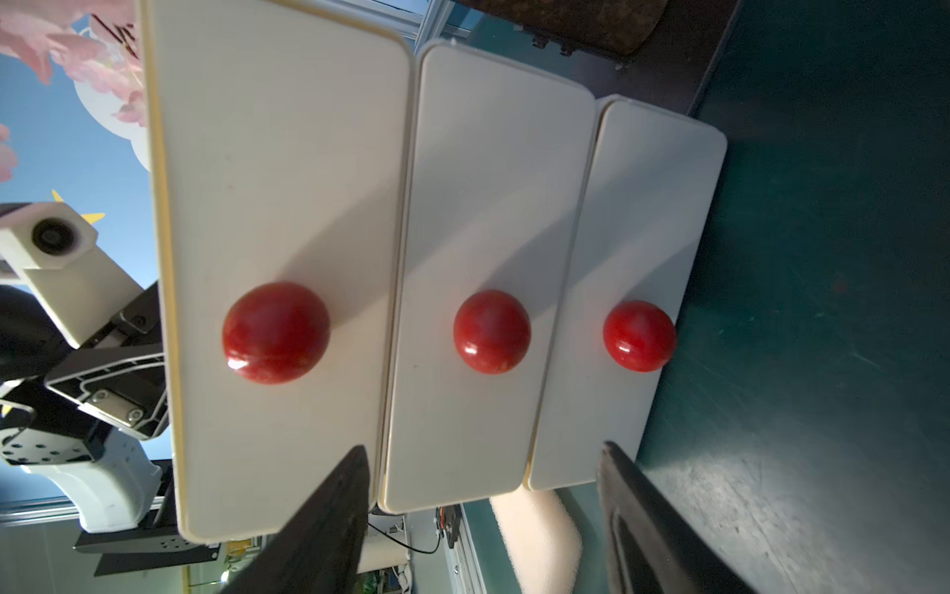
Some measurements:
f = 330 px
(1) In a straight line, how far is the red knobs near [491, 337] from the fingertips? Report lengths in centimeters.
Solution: 4
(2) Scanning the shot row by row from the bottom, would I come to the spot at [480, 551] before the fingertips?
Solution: yes
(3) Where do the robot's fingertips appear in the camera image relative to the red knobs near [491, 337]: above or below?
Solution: below
